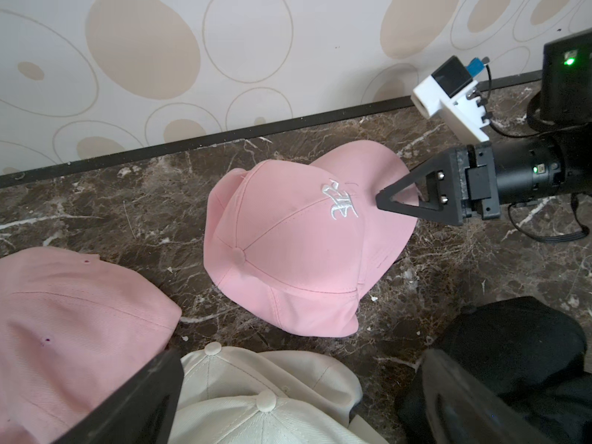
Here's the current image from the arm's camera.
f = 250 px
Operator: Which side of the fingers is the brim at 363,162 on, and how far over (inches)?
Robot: Right 3.0 in
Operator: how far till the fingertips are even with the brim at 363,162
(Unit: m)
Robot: Approx. 0.234 m
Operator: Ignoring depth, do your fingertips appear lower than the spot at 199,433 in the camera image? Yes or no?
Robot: No
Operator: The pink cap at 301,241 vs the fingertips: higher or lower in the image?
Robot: Higher
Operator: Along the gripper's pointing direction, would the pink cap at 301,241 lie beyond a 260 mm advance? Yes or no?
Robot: No
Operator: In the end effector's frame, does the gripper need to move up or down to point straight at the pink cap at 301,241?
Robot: Down
